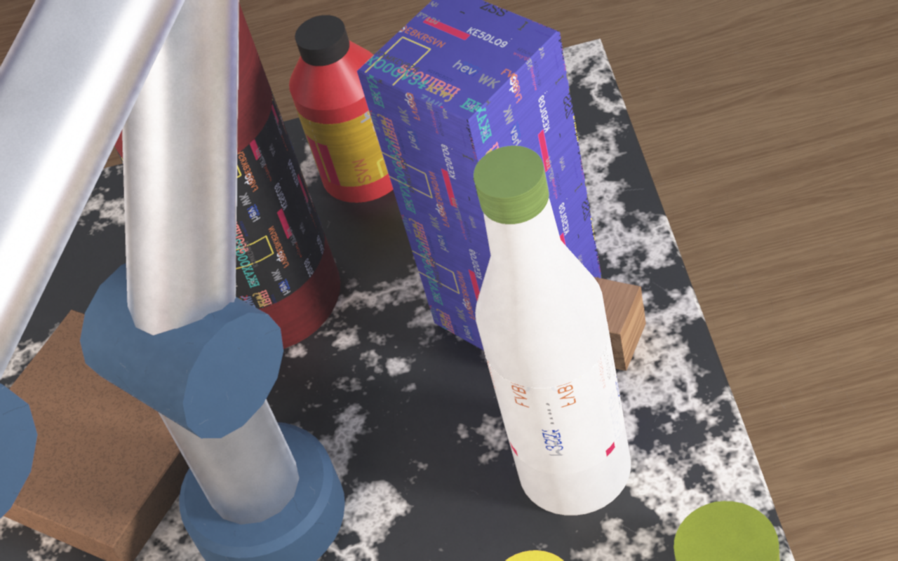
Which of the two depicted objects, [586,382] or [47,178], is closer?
[47,178]

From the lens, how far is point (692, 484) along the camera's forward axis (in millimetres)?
821

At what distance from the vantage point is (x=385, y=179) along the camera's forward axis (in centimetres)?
98.5

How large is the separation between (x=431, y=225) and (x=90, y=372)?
22.9 cm

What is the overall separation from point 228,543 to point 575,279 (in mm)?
238

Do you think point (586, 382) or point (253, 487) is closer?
point (586, 382)

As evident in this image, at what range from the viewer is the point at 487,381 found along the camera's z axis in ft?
2.910

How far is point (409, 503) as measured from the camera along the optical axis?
0.845m

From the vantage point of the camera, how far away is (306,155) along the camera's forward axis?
1029 millimetres

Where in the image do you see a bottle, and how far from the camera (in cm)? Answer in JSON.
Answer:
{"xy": [547, 344], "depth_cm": 71.4}

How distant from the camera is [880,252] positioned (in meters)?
1.698

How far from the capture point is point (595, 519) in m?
0.818

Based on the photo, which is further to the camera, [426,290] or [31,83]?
[426,290]

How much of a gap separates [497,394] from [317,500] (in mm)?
116

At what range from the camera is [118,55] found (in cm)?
56.8

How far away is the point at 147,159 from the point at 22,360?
1.123 feet

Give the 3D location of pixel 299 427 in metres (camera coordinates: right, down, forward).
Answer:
(-0.081, 0.079, 0.852)

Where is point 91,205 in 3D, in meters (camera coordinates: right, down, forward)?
(-0.234, -0.049, 1.036)
